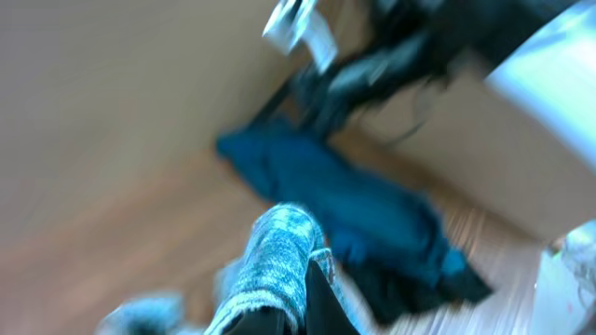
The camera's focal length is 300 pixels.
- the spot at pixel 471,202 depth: 810 mm
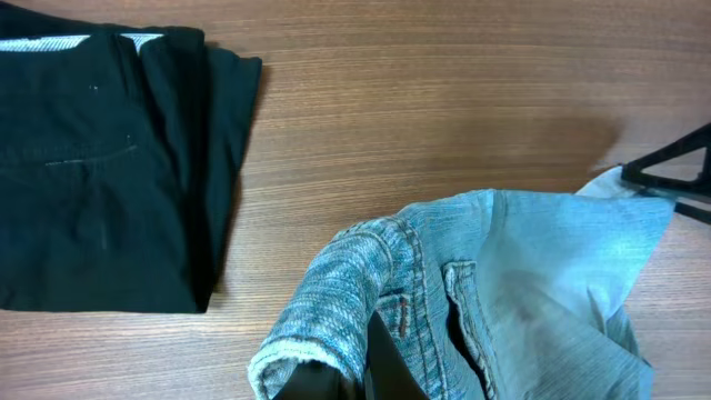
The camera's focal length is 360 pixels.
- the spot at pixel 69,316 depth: 324 mm
